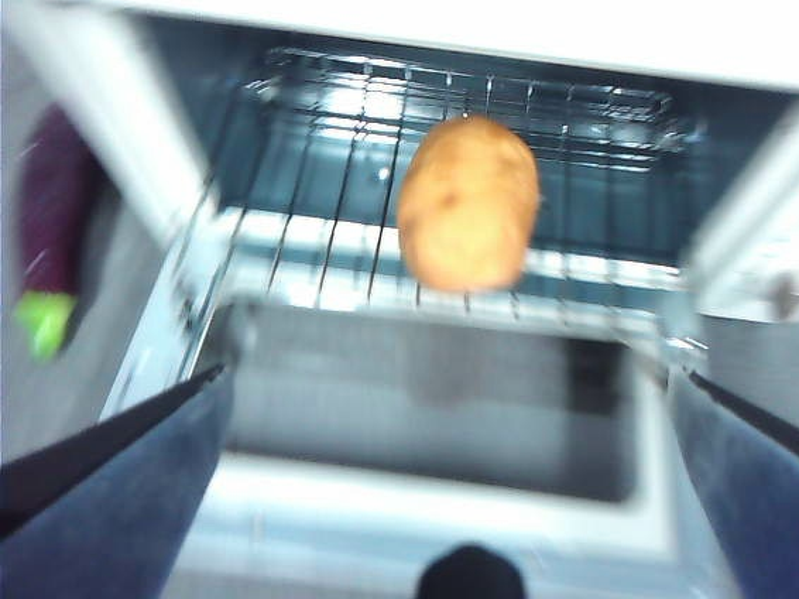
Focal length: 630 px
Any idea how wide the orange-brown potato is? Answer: The orange-brown potato has a width of 5.9 cm.
